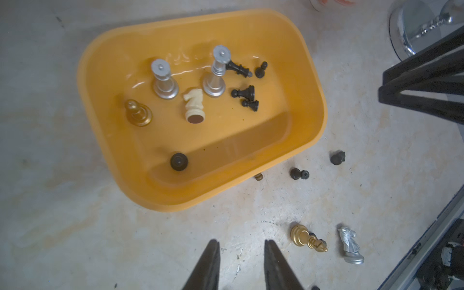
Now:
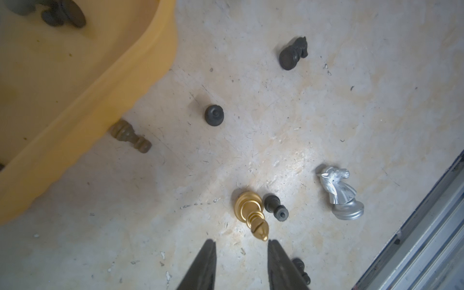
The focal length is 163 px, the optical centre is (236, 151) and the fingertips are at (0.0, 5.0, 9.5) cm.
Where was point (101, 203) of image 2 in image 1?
[221, 200]
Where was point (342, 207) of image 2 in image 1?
[351, 254]
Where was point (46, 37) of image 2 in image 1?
[236, 109]
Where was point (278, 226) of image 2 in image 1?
[310, 257]
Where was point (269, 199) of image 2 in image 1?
[311, 235]
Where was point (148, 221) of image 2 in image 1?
[241, 223]
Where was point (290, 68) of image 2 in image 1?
[336, 164]
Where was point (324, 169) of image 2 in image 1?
[342, 227]
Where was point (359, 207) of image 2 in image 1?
[361, 257]
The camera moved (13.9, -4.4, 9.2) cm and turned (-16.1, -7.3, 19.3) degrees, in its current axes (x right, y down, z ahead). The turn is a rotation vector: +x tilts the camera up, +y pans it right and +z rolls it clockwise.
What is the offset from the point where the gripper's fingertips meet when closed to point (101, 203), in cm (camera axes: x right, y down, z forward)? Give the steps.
Match in image 1: (221, 200)
Lens distortion: small
Without the rotation = (221, 200) rotated by (16.1, 7.3, -19.3) degrees = (251, 152)
Shift in x = 251 − 101 = 150 px
Pixels from centre = 251 − 236 = 15 px
Depth = (focal length × move right − pixels from centre × move ahead) ÷ shift = (163 × 13.9 − 15 × 9.2) ÷ 150 = (2265.7 − 138) ÷ 150 = 2127.7 ÷ 150 = 14.2 cm
Right of the camera ≈ -11.9 cm
Down from the camera ≈ 4.3 cm
Offset = (right, down, depth) − fingertips = (-11.9, 4.3, 14.2) − (0.0, 5.0, 9.5) = (-11.9, -0.7, 4.7) cm
Between the fingers? no
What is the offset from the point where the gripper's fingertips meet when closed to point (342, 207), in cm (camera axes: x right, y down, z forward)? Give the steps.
Match in image 1: (351, 254)
Lens distortion: small
Without the rotation = (351, 254) rotated by (16.1, 7.3, -19.3) degrees = (393, 161)
Shift in x = 393 − 342 = 51 px
Pixels from centre = 393 − 236 = 157 px
Depth = (focal length × move right − pixels from centre × move ahead) ÷ shift = (163 × 13.9 − 157 × 9.2) ÷ 51 = (2265.7 − 1444.4) ÷ 51 = 821.3 ÷ 51 = 16.1 cm
Right of the camera ≈ 10.6 cm
Down from the camera ≈ 5.2 cm
Offset = (right, down, depth) − fingertips = (10.6, 5.2, 16.1) − (0.0, 5.0, 9.5) = (10.6, 0.2, 6.6) cm
Between the fingers? no
